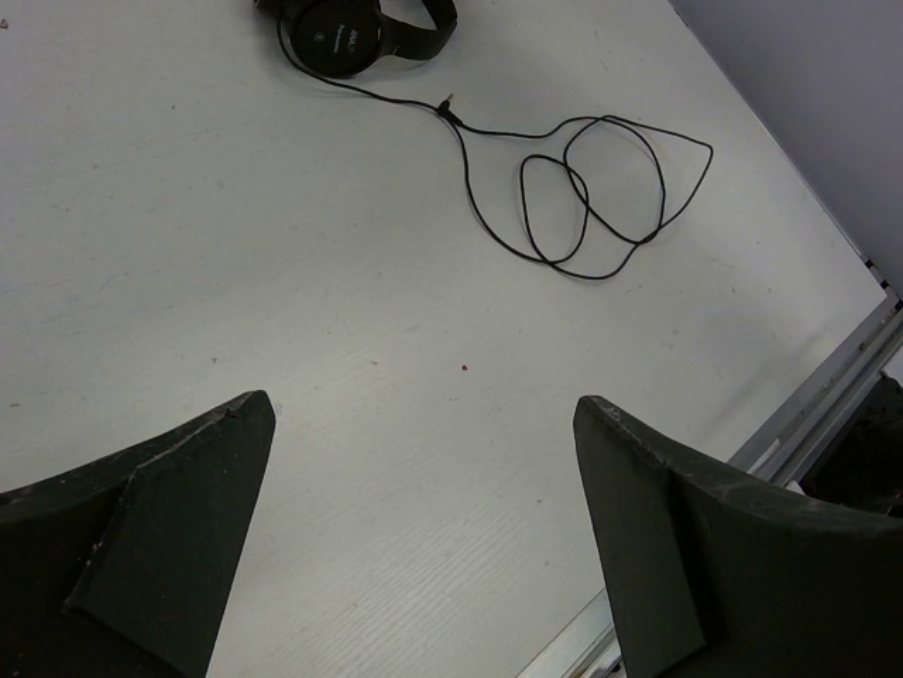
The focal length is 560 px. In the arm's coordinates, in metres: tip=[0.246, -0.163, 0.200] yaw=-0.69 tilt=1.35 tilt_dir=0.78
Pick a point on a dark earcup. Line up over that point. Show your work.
Dark earcup: pixel (333, 34)
Where the gripper would land: (301, 508)
Error right in the image ≈ -0.022 m (measured in the arm's xy plane; from this camera angle, the point appears right of the landing spot)
Error up in the image ≈ 0.307 m
Image right, in the arm's axes = (cos(yaw), sin(yaw)) = (cos(-0.69), sin(-0.69)) = (0.771, -0.637)
Image up, in the arm's axes = (-sin(yaw), cos(yaw)) = (0.637, 0.771)
Move = error right × image right + error up × image up = -0.022 × (0.771, -0.637) + 0.307 × (0.637, 0.771) = (0.179, 0.251) m
Goal = tip + move = (0.246, -0.163) + (0.179, 0.251) = (0.425, 0.088) m
Length of the move = √(0.179² + 0.251²) = 0.308 m
Lined up to begin with (within 0.02 m)? 0.308 ≥ 0.02, so no
